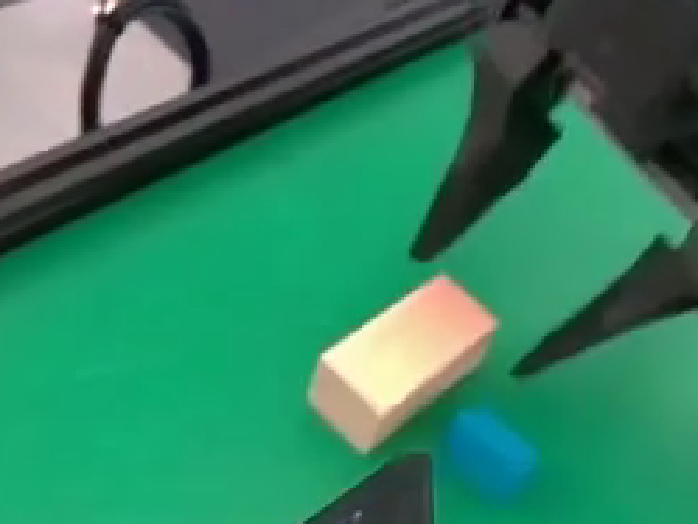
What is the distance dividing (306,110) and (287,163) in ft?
0.12

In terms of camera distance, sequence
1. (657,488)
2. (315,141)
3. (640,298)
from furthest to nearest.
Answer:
(315,141) > (657,488) > (640,298)

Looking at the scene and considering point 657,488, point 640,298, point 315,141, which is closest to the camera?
point 640,298

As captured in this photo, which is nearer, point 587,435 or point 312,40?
point 587,435

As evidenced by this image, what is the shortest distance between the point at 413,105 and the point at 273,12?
146.1cm

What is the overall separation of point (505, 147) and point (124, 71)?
1.33 m

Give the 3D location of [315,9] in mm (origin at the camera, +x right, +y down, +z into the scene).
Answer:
(-55, -487, 1859)

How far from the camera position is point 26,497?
0.29 meters

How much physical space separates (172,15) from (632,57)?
1.32 metres

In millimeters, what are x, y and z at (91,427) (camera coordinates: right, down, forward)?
(-82, 54, 309)

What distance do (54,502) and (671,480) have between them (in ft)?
0.70

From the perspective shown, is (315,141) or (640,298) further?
(315,141)

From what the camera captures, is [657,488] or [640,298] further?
[657,488]

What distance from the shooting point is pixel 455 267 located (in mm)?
378

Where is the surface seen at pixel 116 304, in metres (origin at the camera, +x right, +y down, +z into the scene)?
(-0.081, 0.016, 0.342)

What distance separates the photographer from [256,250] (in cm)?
36.8

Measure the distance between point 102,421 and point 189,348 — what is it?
0.130ft

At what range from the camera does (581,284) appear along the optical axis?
383mm

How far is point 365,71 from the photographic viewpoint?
0.44 metres

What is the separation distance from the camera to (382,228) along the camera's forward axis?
0.39 m

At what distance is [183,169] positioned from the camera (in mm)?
389

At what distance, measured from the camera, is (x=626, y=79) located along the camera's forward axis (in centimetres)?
23.5

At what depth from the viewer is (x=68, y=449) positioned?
11.91 inches
